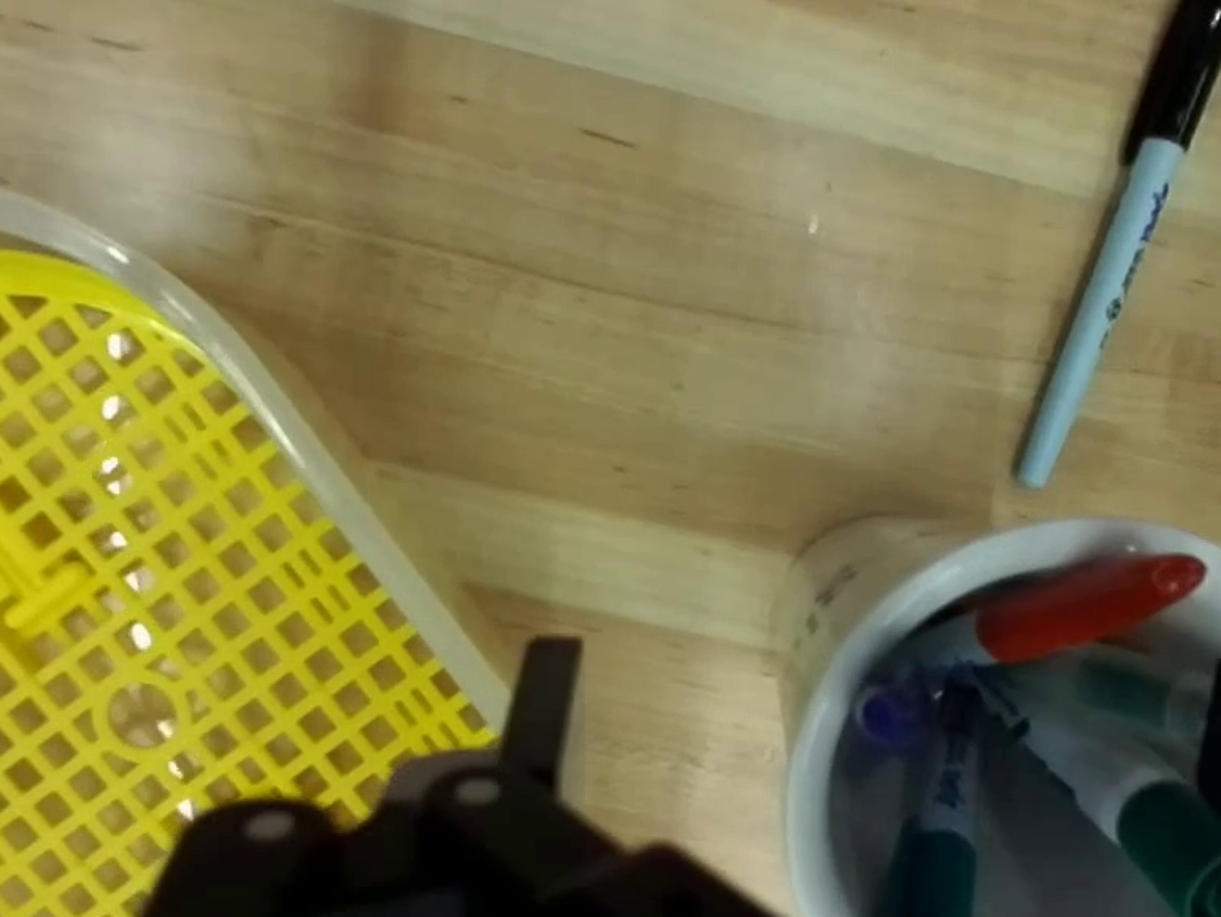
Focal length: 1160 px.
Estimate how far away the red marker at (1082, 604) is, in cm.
17.9
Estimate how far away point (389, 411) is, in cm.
29.4
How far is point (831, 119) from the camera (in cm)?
28.7
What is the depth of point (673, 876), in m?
0.095
